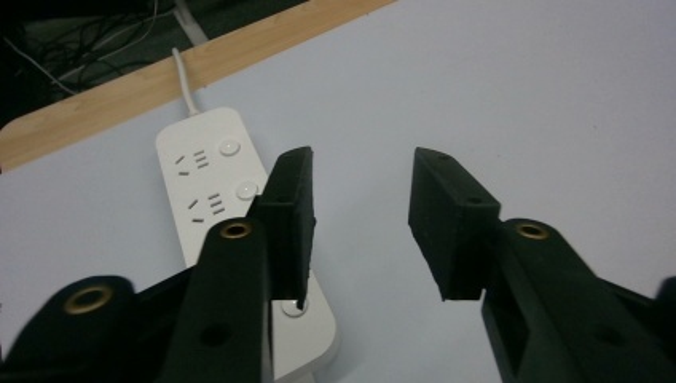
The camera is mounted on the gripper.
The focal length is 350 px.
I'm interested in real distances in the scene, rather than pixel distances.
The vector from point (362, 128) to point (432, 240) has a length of 22.0 centimetres.
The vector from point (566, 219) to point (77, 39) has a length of 192.6 centimetres.
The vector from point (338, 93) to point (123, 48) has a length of 153.0 centimetres.
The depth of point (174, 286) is 7.3 centimetres.
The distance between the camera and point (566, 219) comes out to 25.0 centimetres.
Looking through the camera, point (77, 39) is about 149.4 centimetres away.
